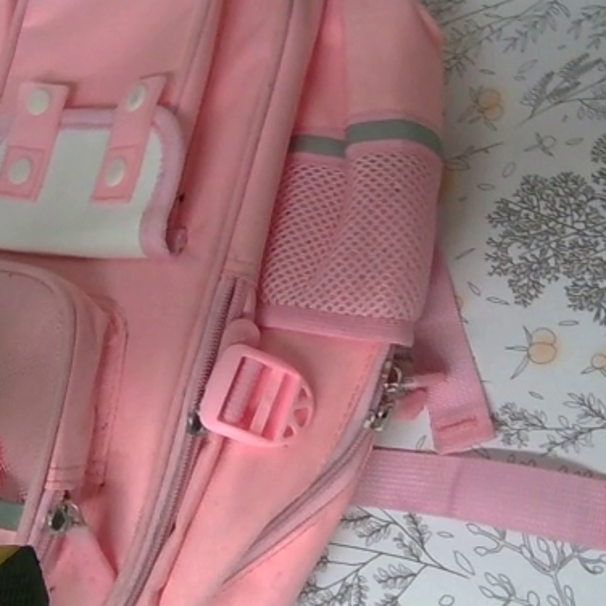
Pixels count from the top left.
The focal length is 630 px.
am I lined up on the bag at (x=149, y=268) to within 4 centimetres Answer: No.
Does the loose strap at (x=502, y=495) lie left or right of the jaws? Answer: Right.
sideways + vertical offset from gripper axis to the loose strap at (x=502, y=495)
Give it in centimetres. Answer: Right by 6.3 centimetres / down by 9.5 centimetres.
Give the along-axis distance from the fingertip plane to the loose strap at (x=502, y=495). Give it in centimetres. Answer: 13.2 centimetres.
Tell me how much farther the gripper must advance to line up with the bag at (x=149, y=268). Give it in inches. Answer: 6.6 inches.
